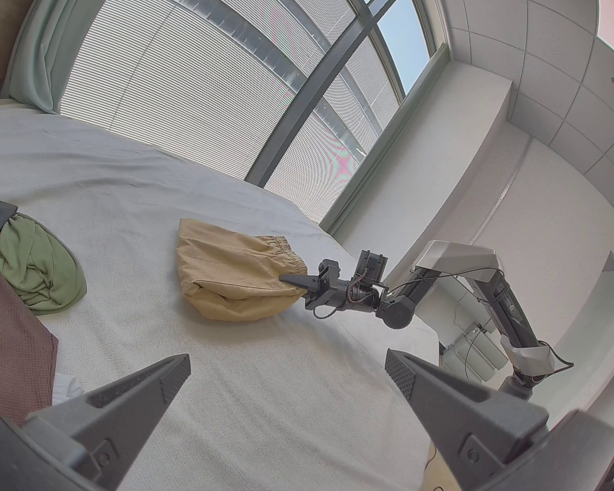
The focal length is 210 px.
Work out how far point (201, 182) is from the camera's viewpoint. Approximately 77.3 centimetres
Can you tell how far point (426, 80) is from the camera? Approximately 173.9 centimetres
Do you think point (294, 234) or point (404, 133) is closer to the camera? Point (294, 234)
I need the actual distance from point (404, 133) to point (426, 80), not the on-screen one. Approximately 68.5 centimetres
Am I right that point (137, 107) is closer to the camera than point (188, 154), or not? Yes
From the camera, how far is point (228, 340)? Approximately 26.8 centimetres
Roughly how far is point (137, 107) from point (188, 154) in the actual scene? Approximately 40.0 centimetres
